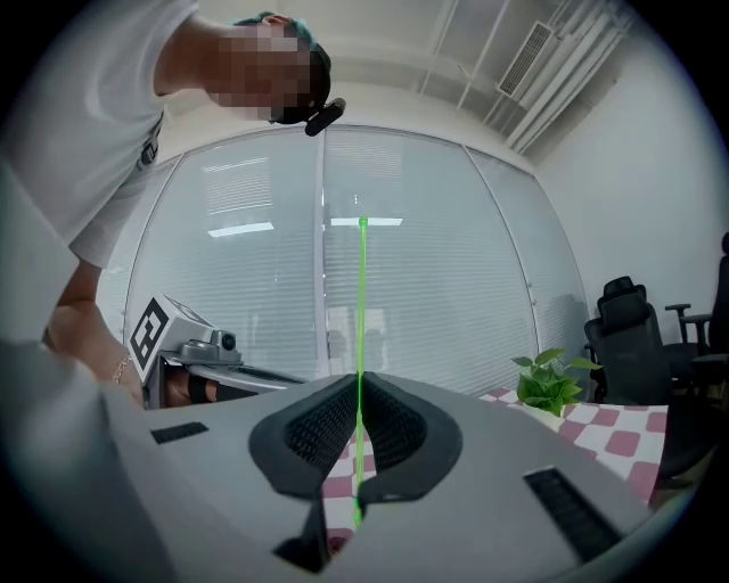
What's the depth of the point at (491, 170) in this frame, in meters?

1.022m.

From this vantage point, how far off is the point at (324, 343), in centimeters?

55.4cm.

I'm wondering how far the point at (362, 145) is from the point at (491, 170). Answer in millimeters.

1039mm.

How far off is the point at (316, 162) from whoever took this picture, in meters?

0.775m.

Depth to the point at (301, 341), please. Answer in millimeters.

561mm.

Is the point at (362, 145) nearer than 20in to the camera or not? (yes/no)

No.

